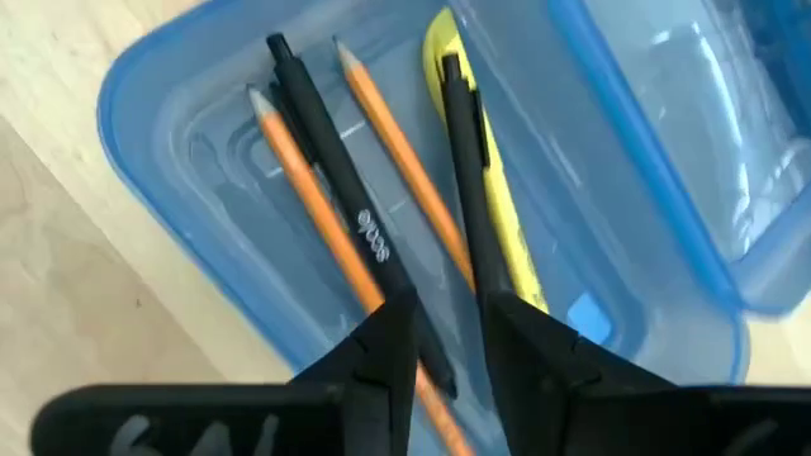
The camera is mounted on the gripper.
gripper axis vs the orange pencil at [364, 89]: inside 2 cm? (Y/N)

N

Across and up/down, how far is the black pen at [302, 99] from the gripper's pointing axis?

4.5 cm left; 4.9 cm up

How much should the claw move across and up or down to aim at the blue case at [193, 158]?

8.0 cm left; 3.1 cm up

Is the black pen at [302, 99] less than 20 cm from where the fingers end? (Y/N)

Y

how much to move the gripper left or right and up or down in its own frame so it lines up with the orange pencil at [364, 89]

2.6 cm left; 5.1 cm up

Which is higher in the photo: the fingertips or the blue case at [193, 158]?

the blue case at [193, 158]

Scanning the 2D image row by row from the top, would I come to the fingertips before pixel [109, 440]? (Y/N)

Y

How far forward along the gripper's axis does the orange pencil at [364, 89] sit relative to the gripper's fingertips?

5.6 cm

